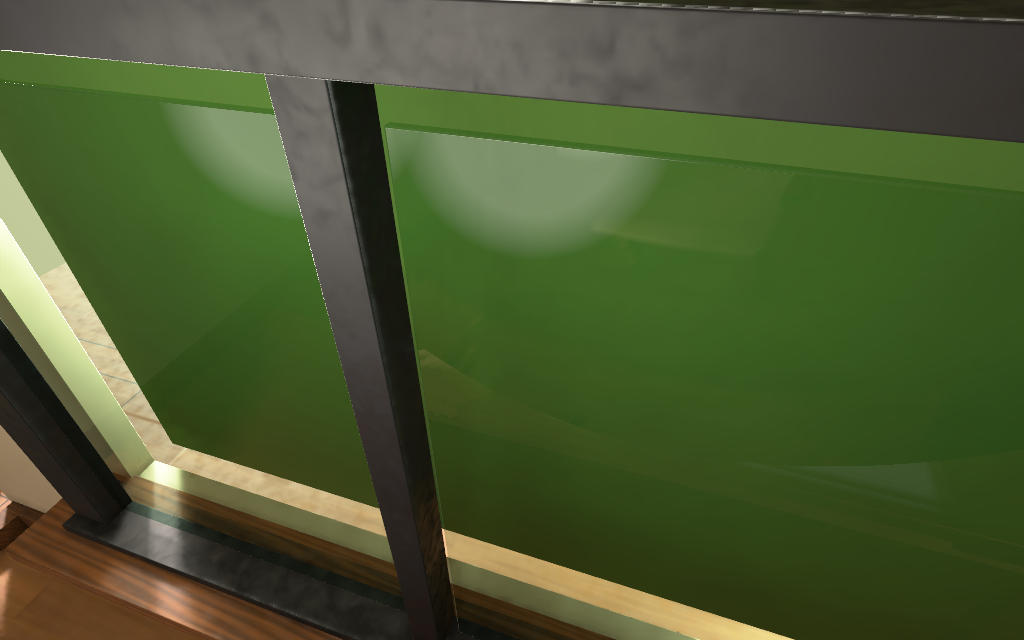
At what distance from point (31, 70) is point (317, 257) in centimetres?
61.3

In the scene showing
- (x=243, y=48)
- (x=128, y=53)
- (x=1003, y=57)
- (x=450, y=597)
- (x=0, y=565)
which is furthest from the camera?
(x=0, y=565)

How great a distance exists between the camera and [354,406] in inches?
22.84

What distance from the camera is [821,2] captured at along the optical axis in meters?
0.279

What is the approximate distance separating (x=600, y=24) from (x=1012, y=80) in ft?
0.616

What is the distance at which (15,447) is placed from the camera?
53.08 inches

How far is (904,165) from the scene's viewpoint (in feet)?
1.550

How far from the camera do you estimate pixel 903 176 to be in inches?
18.80

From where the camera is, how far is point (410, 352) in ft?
1.894

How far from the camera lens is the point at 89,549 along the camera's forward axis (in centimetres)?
108.6

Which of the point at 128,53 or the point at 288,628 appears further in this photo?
the point at 288,628

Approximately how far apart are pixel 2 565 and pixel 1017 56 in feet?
7.363

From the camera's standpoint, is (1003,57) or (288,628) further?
(288,628)

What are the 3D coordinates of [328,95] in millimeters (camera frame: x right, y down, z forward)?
(-125, -152, 375)

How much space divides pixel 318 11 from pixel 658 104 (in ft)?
0.687

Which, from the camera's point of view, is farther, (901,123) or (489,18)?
(489,18)

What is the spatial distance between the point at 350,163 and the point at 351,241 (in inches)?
2.49

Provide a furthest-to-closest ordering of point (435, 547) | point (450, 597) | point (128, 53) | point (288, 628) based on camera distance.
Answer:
1. point (288, 628)
2. point (450, 597)
3. point (435, 547)
4. point (128, 53)

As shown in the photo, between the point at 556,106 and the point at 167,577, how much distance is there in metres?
1.101

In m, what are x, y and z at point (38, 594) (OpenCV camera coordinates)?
(-1.267, 0.735, 1.477)

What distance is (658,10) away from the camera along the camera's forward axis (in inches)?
10.80

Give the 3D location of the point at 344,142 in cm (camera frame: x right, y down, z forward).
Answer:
(-12.2, -12.9, 40.1)

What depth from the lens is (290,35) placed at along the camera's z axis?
346 millimetres
